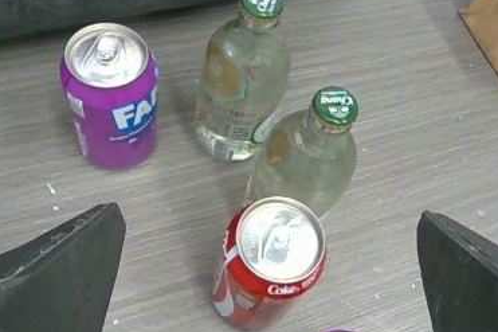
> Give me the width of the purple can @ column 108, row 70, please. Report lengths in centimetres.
6.1 cm
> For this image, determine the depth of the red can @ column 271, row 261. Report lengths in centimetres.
30.4 cm
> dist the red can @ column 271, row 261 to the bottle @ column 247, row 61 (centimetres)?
13.3 cm
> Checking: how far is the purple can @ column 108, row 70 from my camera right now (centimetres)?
34.6 cm
